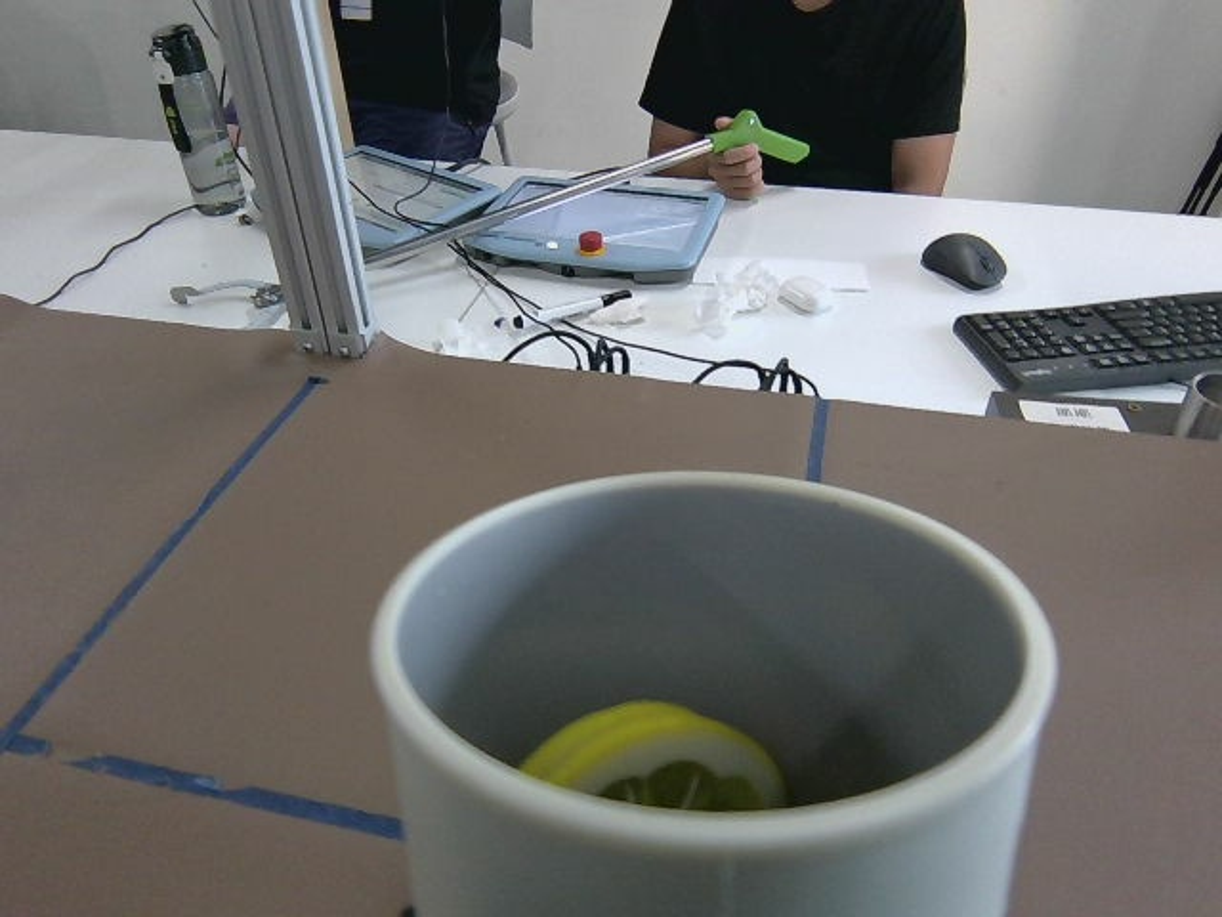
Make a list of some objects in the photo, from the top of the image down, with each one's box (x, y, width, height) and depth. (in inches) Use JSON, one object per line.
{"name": "aluminum profile post", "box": [212, 0, 164, 357], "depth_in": 23.0}
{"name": "clear water bottle", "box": [149, 25, 95, 191], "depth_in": 44.6}
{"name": "blue gray tablet device", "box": [346, 147, 156, 107], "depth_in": 46.7}
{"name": "blue gray tablet device", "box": [464, 178, 262, 107], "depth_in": 43.3}
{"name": "black computer mouse", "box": [920, 233, 86, 57], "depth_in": 41.0}
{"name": "crumpled white tissue", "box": [695, 262, 84, 74], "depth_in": 40.7}
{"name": "black keyboard", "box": [953, 292, 269, 100], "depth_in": 35.9}
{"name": "crumpled white tissue", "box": [584, 296, 61, 29], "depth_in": 39.1}
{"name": "lemon slice", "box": [521, 701, 264, 111], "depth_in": 7.0}

